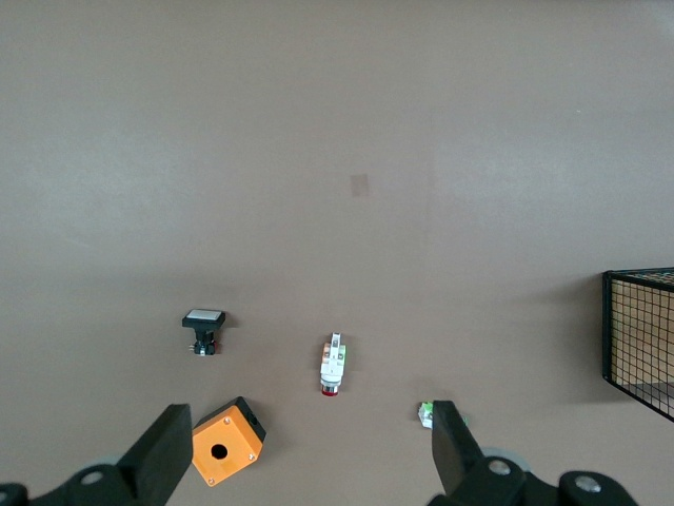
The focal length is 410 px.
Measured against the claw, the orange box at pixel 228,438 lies left.
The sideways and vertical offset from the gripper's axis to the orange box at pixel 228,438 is 13.6 cm left and 20.3 cm down.
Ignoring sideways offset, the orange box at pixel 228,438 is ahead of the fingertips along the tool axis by 34.7 cm.
